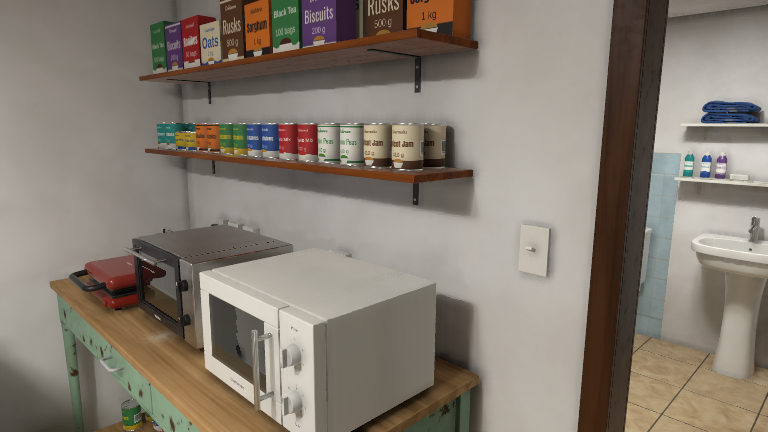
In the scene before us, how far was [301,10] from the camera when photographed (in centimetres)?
136.4

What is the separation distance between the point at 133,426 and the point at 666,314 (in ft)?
11.257

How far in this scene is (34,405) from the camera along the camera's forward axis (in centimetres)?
205.4

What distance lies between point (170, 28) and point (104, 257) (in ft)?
3.345

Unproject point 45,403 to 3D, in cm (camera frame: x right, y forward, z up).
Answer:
(-142.1, 208.1, -78.7)

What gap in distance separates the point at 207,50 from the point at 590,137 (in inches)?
53.17

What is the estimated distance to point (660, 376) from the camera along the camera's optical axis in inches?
121.41

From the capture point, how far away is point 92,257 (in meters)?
2.135

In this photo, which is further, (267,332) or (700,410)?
(700,410)

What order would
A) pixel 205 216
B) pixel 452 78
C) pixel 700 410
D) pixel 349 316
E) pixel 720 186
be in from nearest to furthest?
pixel 349 316 → pixel 452 78 → pixel 205 216 → pixel 700 410 → pixel 720 186

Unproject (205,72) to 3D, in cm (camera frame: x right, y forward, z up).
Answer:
(-62.2, 172.8, 50.0)

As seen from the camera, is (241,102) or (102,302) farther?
(241,102)

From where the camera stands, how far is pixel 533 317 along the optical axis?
45.19 inches

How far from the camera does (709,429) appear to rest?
254.6 centimetres

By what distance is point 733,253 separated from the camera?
9.355ft

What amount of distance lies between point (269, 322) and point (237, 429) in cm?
24.2

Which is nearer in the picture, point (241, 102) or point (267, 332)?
point (267, 332)

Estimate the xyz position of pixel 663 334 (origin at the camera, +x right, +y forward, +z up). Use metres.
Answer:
(2.028, 3.598, -0.860)

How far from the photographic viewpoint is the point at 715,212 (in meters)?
3.278

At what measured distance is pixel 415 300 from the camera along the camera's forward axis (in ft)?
3.596

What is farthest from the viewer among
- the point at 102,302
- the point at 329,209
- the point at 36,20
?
the point at 36,20

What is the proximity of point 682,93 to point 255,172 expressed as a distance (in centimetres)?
293.9

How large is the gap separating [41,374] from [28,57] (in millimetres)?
1274
